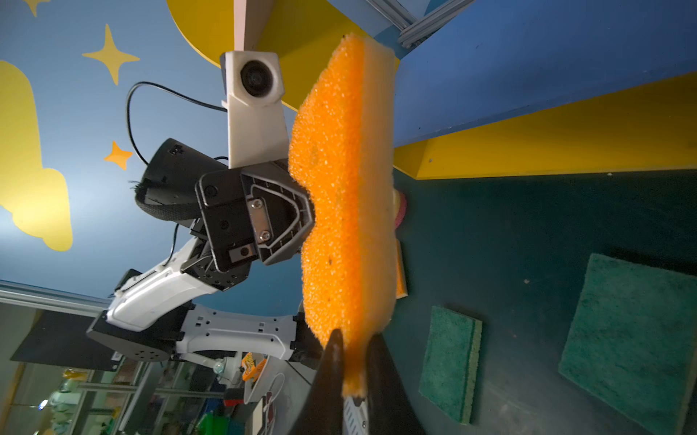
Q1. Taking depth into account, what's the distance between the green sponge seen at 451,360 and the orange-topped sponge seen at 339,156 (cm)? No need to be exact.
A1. ~35 cm

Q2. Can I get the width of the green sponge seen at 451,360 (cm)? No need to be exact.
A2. ~7 cm

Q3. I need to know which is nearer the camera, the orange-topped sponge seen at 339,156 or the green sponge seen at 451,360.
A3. The orange-topped sponge

